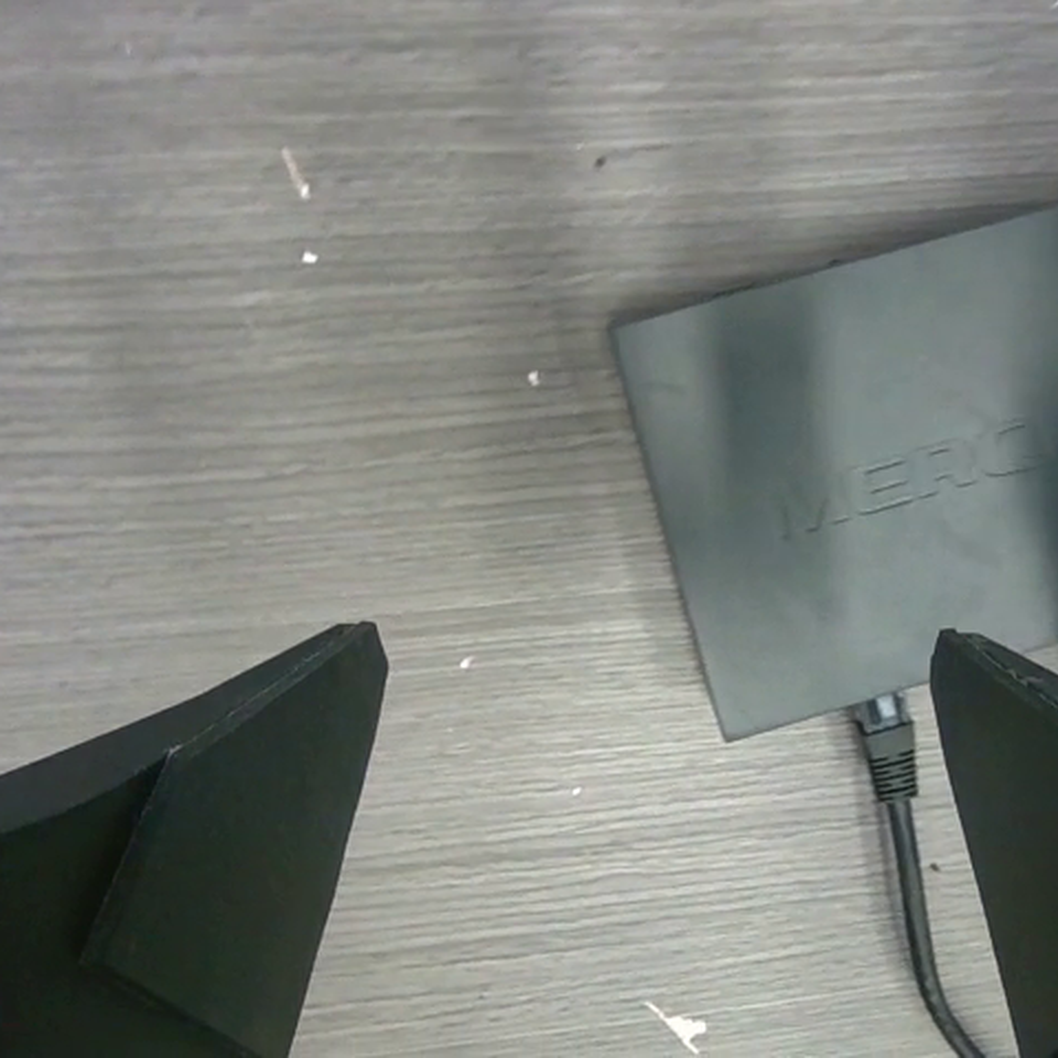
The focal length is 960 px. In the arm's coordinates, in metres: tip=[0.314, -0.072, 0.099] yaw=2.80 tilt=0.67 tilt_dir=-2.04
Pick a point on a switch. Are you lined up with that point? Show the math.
Switch: at (995, 441)
Going straight down, the gripper lands at: (620, 533)
Gap right in the picture ≈ 0.082 m
Gap up in the picture ≈ 0.025 m
Picture right, in the arm's axes = (cos(yaw), sin(yaw)) = (cos(2.80), sin(2.80)) = (-0.942, 0.335)
Picture up, in the arm's axes = (-sin(yaw), cos(yaw)) = (-0.335, -0.942)
Move = gap right · picture right + gap up · picture up = 0.082 · (-0.942, 0.335) + 0.025 · (-0.335, -0.942) = (-0.086, 0.004) m
New position = tip + move = (0.314, -0.072) + (-0.086, 0.004) = (0.228, -0.068) m
Distance to move = √((-0.086)² + 0.004²) = 0.086 m
Lined up (within 0.02 m)? 0.086 ≥ 0.02, so no
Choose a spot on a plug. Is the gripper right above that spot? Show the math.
Plug: at (884, 746)
Going straight down, the gripper lands at: (620, 533)
Gap right in the picture ≈ 0.066 m
Gap up in the picture ≈ -0.053 m
Picture right, in the arm's axes = (cos(yaw), sin(yaw)) = (cos(2.80), sin(2.80)) = (-0.942, 0.335)
Picture up, in the arm's axes = (-sin(yaw), cos(yaw)) = (-0.335, -0.942)
Move = gap right · picture right + gap up · picture up = 0.066 · (-0.942, 0.335) + (-0.053) · (-0.335, -0.942) = (-0.044, 0.072) m
New position = tip + move = (0.314, -0.072) + (-0.044, 0.072) = (0.270, 0.000) m
Distance to move = √((-0.044)² + 0.072²) = 0.084 m
Lined up (within 0.02 m)? 0.084 ≥ 0.02, so no
